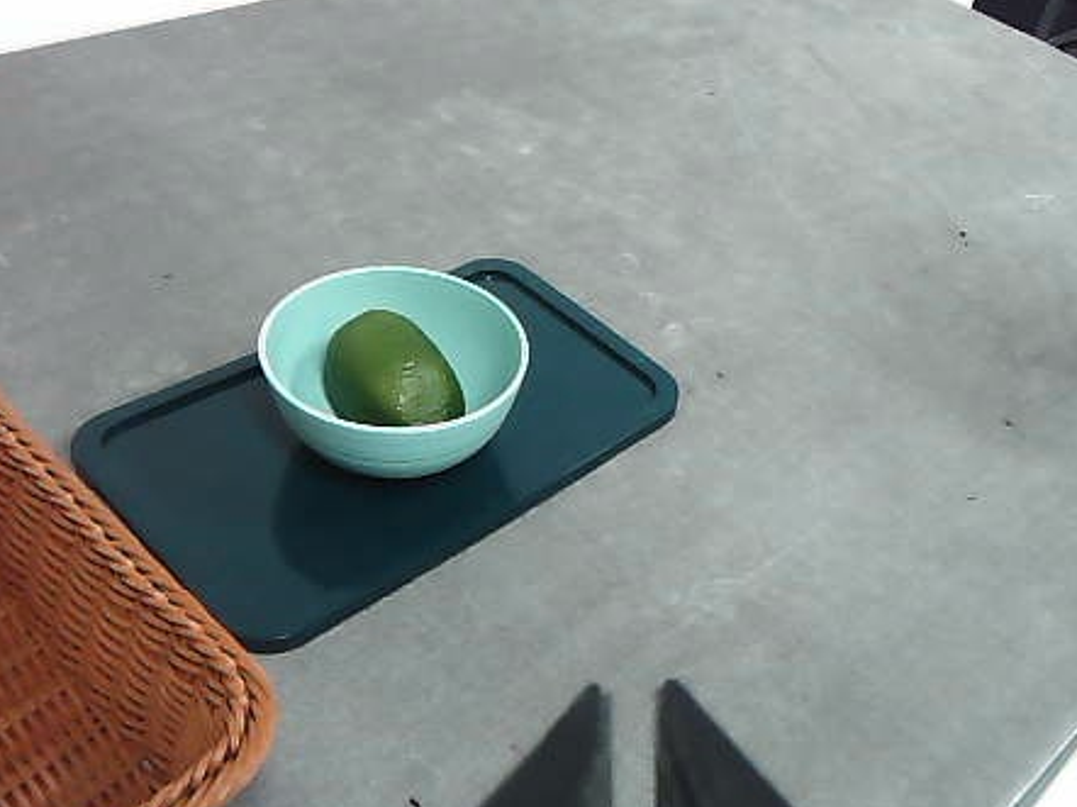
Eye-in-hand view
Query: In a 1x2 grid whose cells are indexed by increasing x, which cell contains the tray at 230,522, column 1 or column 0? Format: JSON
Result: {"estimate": "column 0"}
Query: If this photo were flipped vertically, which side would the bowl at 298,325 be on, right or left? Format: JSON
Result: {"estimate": "left"}
